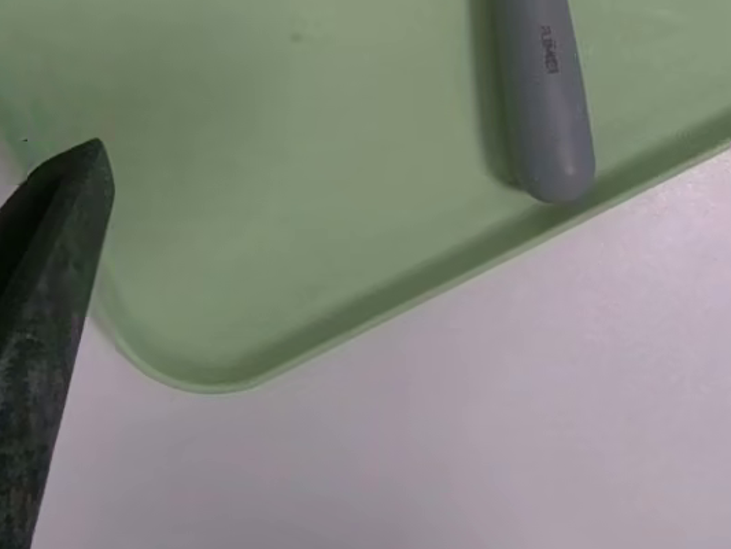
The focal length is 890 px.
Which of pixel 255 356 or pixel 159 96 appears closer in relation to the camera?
pixel 159 96

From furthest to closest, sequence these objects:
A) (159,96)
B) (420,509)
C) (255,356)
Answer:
1. (420,509)
2. (255,356)
3. (159,96)

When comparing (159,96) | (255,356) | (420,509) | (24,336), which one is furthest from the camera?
(420,509)

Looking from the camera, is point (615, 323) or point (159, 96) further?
point (615, 323)

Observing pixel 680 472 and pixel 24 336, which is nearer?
pixel 24 336

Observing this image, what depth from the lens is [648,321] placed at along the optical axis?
29.1 cm

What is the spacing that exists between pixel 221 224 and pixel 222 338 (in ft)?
0.119

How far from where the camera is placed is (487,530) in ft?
1.010

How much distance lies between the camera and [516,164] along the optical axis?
0.855 feet

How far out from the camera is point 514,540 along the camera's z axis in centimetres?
31.0

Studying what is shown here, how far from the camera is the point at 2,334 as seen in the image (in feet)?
0.281

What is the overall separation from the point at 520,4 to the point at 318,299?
0.354ft

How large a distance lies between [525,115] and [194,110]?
98 mm

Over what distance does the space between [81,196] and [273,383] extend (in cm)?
18.5

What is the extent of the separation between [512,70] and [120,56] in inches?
4.50

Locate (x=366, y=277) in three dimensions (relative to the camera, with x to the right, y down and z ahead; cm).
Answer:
(0.1, 0.1, 27.8)

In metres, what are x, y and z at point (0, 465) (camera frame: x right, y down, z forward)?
(-0.034, 0.018, 0.085)

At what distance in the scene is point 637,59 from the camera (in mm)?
266

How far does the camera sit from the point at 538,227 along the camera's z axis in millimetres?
278

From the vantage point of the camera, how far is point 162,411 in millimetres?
288

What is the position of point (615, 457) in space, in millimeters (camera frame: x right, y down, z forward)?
(85, 62, 304)

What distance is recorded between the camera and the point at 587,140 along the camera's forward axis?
0.831ft

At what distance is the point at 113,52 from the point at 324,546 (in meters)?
0.174
